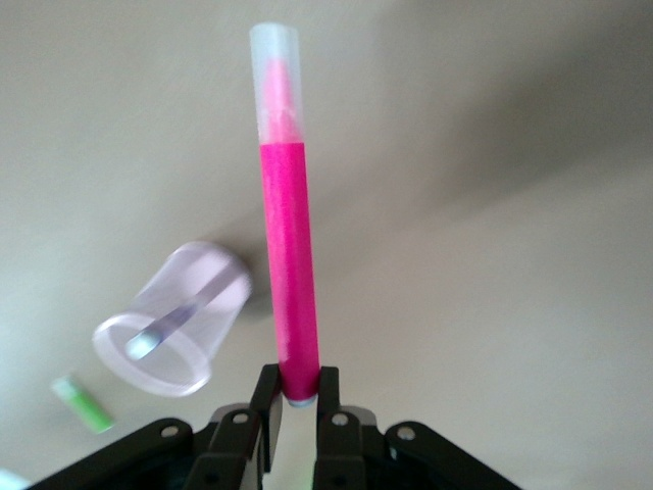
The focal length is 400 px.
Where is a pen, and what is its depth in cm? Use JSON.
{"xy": [285, 276], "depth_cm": 13.5}
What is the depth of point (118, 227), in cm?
36.7
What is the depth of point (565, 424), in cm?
38.3
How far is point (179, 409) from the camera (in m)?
0.566
